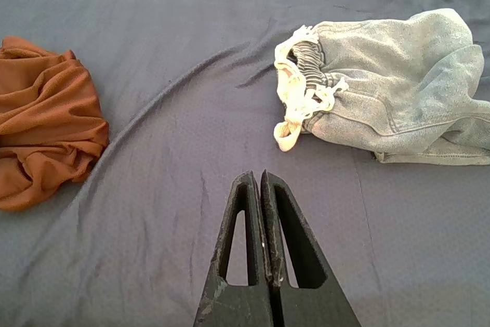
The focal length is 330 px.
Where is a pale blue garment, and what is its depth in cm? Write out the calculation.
Position in the image: (406, 88)
Endpoints: (277, 87), (477, 87)
Size in the image = 477 - 277 = 200 px
True size: about 20.0 cm
Depth = focal length * true size / size in the image = 330 * 20.0 / 200 = 33.0 cm
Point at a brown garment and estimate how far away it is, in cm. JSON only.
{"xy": [8, 121], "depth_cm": 38.2}
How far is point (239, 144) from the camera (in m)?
0.428
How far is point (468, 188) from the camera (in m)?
0.355
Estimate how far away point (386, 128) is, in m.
0.342
